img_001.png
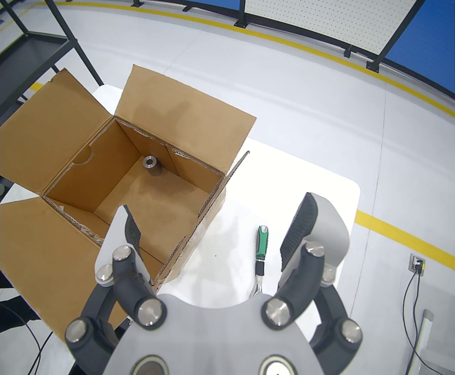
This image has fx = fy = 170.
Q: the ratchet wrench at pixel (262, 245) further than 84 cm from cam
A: No
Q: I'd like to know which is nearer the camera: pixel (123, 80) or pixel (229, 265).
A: pixel (229, 265)
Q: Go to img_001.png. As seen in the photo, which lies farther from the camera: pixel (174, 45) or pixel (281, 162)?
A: pixel (174, 45)
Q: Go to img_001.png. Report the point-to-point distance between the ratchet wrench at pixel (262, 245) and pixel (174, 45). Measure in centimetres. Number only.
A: 218.1
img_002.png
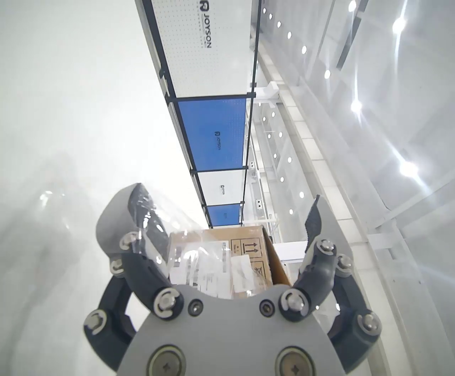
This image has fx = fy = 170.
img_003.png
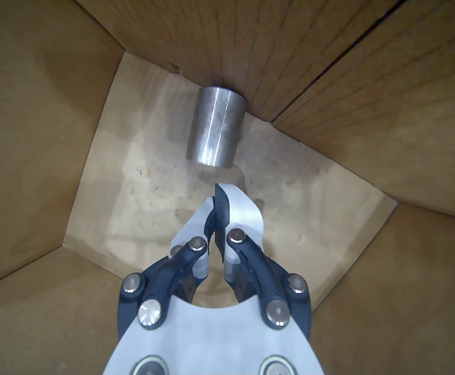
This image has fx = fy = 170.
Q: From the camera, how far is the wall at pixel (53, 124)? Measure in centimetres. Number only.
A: 11.7
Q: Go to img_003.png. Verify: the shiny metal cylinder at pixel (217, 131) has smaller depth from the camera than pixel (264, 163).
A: Yes
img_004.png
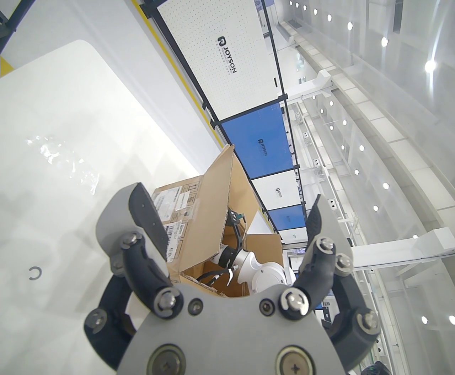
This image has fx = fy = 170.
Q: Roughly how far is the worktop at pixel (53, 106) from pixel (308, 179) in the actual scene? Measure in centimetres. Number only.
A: 721.3
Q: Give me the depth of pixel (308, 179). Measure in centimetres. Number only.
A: 669.3
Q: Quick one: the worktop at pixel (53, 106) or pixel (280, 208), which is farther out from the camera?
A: pixel (280, 208)
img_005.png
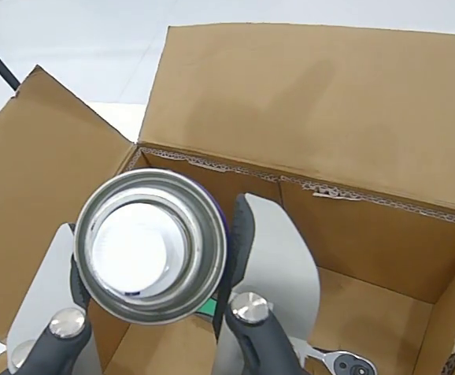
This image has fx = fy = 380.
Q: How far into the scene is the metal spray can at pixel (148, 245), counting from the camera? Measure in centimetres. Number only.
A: 8.9
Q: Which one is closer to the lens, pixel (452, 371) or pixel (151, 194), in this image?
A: pixel (151, 194)
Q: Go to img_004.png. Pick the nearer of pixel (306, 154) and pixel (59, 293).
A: pixel (59, 293)
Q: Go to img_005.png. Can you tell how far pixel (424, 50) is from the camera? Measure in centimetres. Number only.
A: 30.2
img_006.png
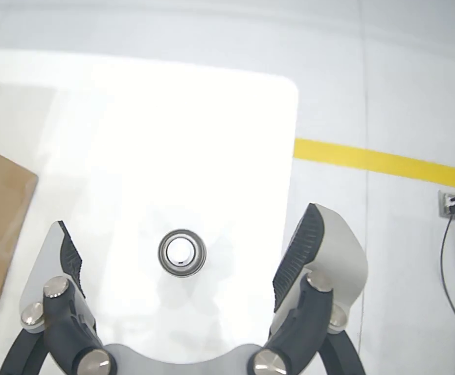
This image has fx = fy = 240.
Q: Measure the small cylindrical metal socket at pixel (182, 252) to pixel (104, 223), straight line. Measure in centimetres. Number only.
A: 16.1
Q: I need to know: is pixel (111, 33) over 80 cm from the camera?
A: Yes
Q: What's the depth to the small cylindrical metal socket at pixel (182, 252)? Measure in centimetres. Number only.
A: 19.1
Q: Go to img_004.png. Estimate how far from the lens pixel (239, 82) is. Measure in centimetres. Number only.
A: 219.3
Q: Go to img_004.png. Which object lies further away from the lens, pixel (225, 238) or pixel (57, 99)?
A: pixel (225, 238)
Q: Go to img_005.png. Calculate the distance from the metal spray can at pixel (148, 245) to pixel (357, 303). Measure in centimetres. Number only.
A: 36.6
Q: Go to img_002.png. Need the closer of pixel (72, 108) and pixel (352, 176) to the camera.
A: pixel (72, 108)
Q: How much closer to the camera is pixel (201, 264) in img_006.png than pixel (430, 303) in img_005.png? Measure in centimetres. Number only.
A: 18.5
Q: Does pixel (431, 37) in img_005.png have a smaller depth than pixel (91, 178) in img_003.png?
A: No
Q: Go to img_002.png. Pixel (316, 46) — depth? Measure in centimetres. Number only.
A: 503.3
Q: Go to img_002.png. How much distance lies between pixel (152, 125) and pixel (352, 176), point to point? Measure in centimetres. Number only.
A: 602.7
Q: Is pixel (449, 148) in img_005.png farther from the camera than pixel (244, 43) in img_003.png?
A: Yes
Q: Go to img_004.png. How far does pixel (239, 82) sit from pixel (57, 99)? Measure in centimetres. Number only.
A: 229.4
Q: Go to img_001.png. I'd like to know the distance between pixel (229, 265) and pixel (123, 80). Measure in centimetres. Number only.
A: 186.1
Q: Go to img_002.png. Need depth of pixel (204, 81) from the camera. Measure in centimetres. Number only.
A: 205.7
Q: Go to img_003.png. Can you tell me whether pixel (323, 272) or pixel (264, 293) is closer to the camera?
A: pixel (264, 293)
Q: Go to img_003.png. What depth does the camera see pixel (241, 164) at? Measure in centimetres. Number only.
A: 15.8
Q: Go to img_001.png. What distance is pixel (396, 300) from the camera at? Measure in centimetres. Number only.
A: 88.0
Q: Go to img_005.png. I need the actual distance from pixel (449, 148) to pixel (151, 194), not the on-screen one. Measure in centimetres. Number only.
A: 25.6
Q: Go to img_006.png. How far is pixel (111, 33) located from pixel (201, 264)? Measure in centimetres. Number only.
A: 132.3
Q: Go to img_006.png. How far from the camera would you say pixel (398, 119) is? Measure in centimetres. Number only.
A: 106.6
